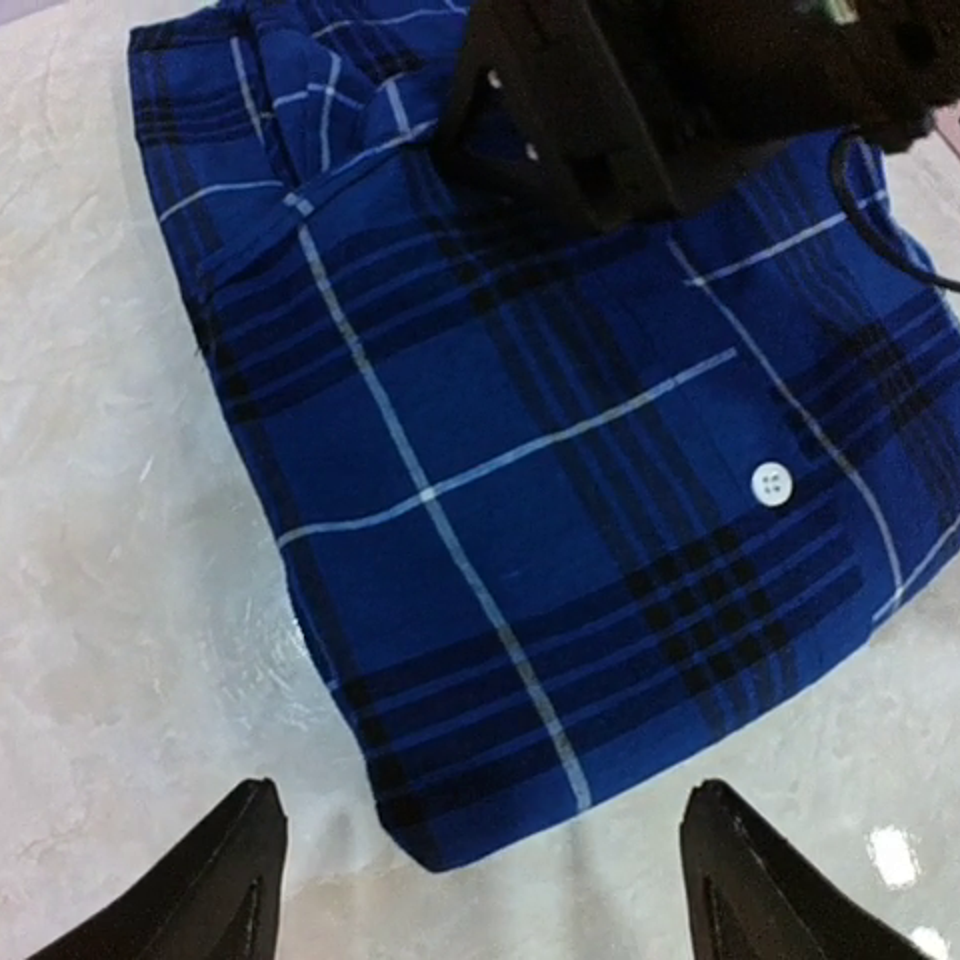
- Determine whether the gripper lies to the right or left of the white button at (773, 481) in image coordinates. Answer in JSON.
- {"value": "left"}
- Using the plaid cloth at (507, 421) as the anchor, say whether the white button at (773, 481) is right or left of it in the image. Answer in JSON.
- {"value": "right"}
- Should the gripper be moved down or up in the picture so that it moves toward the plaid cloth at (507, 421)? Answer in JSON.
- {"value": "up"}
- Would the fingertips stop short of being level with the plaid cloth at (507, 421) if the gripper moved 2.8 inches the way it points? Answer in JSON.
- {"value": true}
